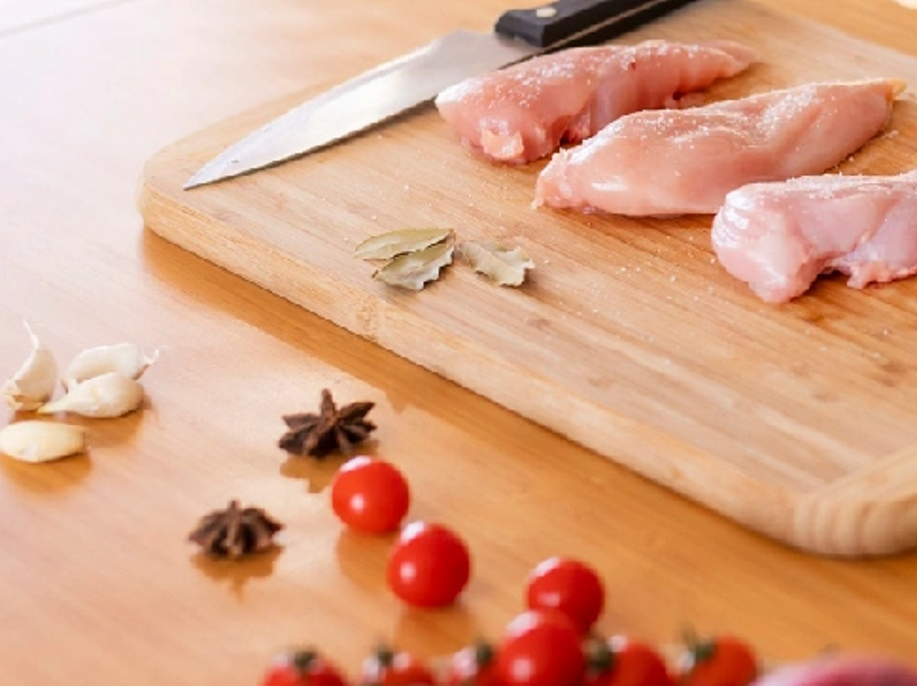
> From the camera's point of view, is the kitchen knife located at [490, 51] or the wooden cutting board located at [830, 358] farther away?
The kitchen knife
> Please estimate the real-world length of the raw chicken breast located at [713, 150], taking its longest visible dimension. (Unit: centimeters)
12.7 centimeters
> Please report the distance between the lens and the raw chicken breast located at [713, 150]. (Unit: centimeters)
107.9 centimeters
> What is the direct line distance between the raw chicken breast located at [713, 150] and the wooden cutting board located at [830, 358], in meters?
0.118 meters
